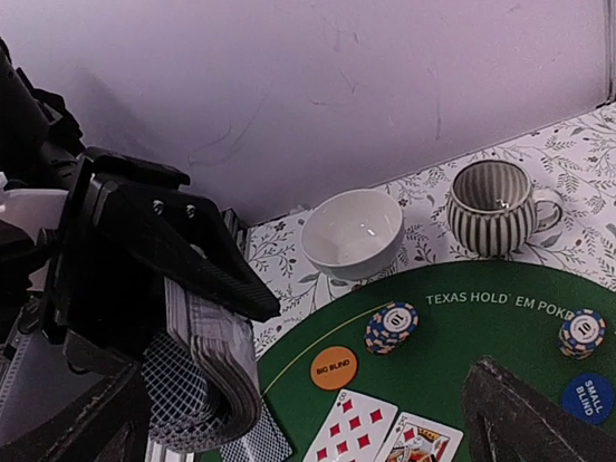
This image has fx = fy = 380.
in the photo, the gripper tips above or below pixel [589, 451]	above
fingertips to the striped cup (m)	0.38
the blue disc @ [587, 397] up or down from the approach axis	down
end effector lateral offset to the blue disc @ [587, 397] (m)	right: 0.24
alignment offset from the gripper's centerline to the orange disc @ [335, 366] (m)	right: 0.03, down: 0.22
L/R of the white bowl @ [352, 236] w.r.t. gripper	right
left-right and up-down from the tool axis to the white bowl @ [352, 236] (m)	right: 0.06, down: 0.15
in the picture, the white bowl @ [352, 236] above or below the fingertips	above
